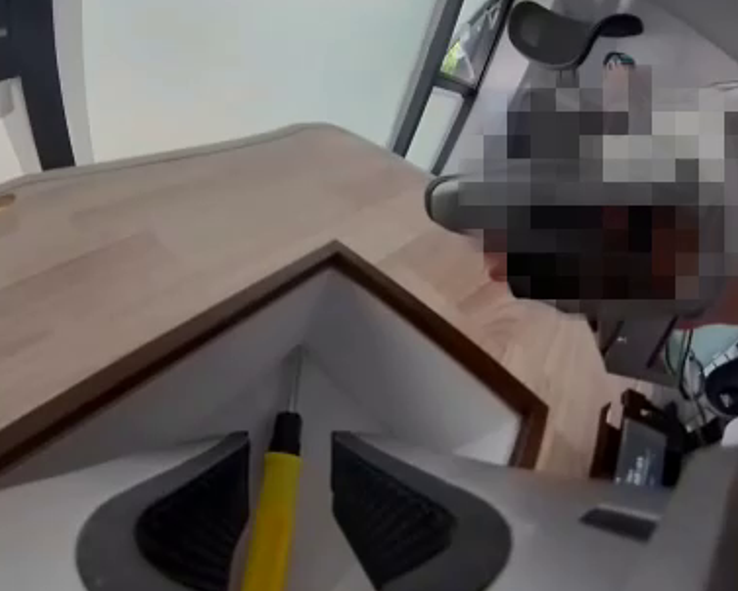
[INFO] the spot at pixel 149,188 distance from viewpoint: 10 inches
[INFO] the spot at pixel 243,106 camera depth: 31 inches
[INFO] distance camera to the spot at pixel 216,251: 9 inches
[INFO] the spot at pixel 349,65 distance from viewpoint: 40 inches
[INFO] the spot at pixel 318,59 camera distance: 35 inches
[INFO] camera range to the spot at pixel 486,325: 12 inches
